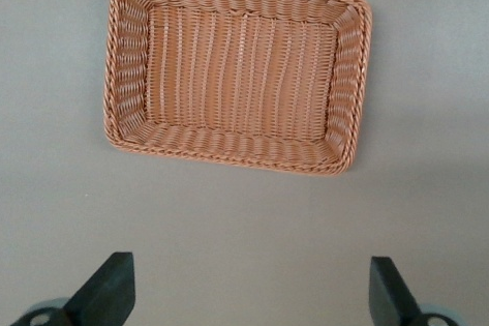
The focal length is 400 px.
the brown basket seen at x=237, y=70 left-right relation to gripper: left
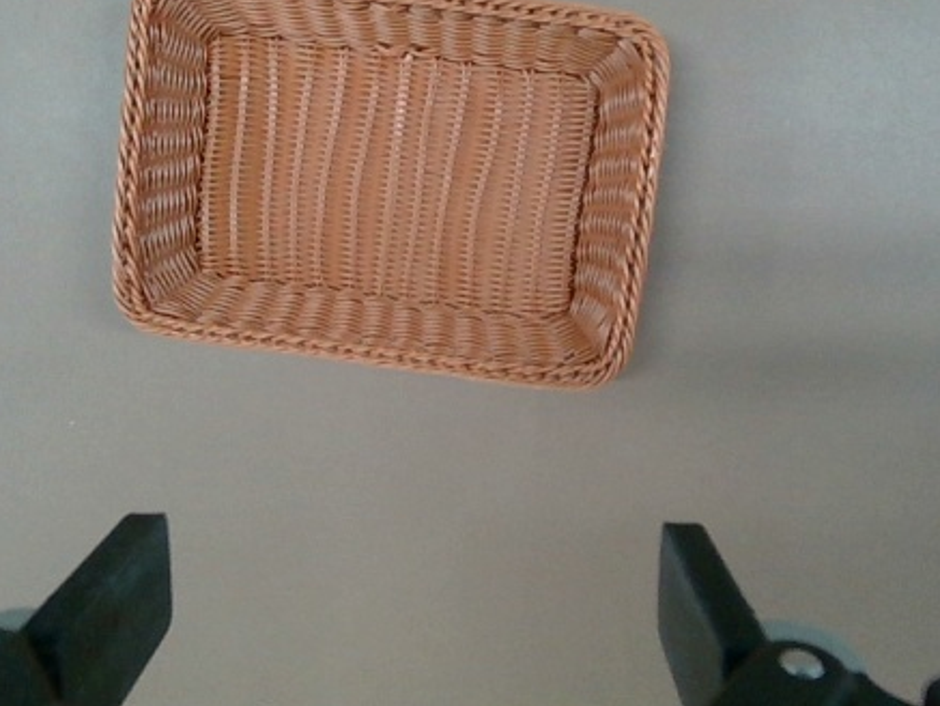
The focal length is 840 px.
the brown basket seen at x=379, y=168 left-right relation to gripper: left
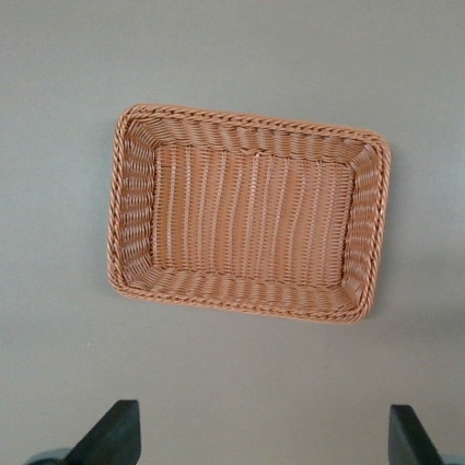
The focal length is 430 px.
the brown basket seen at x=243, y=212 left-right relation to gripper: left
